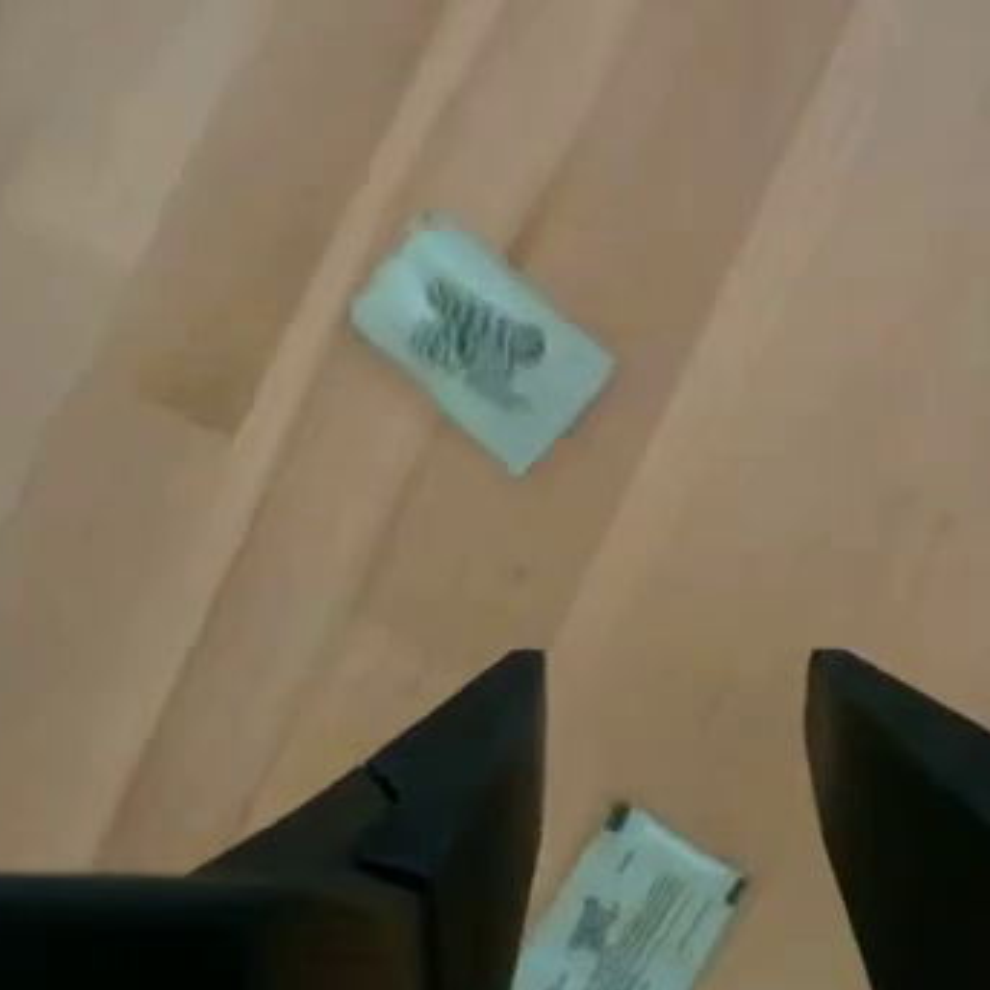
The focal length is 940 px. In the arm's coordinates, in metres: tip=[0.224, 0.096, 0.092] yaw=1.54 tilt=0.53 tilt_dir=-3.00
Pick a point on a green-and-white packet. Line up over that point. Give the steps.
Green-and-white packet: pixel (630, 925)
Going straight down, the gripper lands at: (657, 693)
Gap right in the image ~ -0.006 m
Gap up in the image ~ -0.049 m
Image right, in the arm's axes = (cos(yaw), sin(yaw)) = (cos(1.54), sin(1.54)) = (0.031, 1.000)
Image up, in the arm's axes = (-sin(yaw), cos(yaw)) = (-1.000, 0.031)
Move = gap right * image right + gap up * image up = -0.006 * (0.031, 1.000) + (-0.049) * (-1.000, 0.031) = (0.049, -0.008) m
New position = tip + move = (0.224, 0.096) + (0.049, -0.008) = (0.273, 0.088) m
Length of the move = sqrt(0.049**2 + (-0.008)**2) = 0.050 m
Lined up before the move (within 0.02 m)? 0.050 >= 0.02, so no
